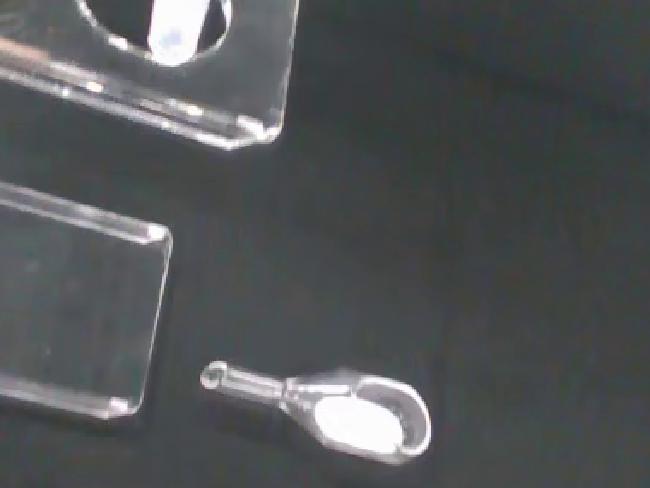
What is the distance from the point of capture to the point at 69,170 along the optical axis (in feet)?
1.60

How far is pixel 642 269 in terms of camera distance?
0.60 m

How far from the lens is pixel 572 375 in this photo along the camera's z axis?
21.15 inches

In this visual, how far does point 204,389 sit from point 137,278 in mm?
60

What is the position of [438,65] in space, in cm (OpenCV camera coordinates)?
(6.6, -10.4, 62.0)

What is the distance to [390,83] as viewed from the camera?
0.60 meters

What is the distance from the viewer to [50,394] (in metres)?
0.43

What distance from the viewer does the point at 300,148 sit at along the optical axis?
54.8 cm

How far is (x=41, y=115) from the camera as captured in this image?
0.50 m

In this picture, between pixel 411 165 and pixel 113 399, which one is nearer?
pixel 113 399

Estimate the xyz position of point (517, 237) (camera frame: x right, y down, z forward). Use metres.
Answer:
(0.105, -0.004, 0.573)

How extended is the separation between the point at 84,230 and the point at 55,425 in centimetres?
9.6

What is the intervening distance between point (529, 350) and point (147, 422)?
0.21m

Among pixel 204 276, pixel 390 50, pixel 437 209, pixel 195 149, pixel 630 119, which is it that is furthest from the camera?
pixel 630 119

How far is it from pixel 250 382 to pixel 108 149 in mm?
135

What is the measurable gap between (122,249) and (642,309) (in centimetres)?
28.9

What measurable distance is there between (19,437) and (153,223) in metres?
0.12

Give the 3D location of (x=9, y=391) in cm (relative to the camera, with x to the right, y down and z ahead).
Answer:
(-12.9, 6.0, 42.2)

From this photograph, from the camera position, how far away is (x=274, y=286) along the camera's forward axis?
49.7cm

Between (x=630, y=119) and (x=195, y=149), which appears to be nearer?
(x=195, y=149)

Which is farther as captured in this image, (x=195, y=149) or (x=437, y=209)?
(x=437, y=209)

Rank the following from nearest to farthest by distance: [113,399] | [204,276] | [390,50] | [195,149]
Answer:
[113,399] < [204,276] < [195,149] < [390,50]

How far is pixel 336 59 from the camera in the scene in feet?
1.94
